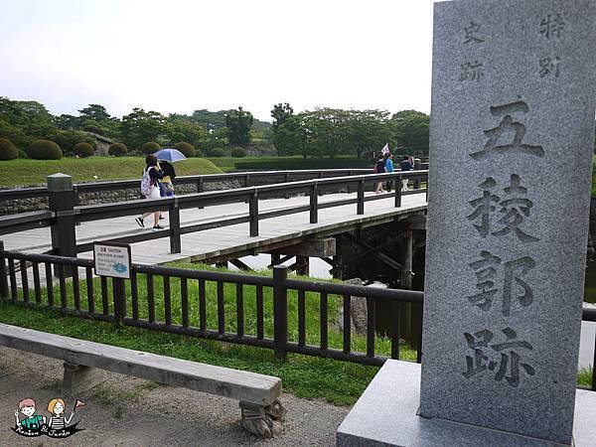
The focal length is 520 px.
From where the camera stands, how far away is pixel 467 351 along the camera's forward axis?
290cm

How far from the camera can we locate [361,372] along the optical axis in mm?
4551

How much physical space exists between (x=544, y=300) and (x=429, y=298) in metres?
0.60

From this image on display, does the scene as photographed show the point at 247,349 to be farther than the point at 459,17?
Yes

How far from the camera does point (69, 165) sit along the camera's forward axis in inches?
1059

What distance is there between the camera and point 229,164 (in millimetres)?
49406

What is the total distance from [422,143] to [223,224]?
136 ft

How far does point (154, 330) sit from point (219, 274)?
3.51 ft

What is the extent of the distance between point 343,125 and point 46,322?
43.1 meters

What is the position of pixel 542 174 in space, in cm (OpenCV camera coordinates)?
(123, -25, 262)

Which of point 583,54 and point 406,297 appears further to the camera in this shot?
point 406,297

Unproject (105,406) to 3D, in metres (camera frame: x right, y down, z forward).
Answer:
(-1.46, 1.39, 3.95)

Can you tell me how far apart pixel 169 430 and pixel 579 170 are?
303 cm

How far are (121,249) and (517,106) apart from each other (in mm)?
3931

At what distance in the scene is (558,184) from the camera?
259 cm

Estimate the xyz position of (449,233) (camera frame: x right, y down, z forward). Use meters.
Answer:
(0.83, 0.06, 2.86)

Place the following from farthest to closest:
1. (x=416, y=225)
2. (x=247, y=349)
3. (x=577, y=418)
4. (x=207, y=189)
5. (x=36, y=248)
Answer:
(x=207, y=189), (x=416, y=225), (x=36, y=248), (x=247, y=349), (x=577, y=418)

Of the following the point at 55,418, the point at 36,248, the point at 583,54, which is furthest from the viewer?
the point at 36,248

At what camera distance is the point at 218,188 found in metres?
26.6

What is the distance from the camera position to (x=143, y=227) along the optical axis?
424 inches

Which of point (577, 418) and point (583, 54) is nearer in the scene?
point (583, 54)

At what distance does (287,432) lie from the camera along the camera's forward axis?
3582 mm

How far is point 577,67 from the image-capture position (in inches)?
99.0
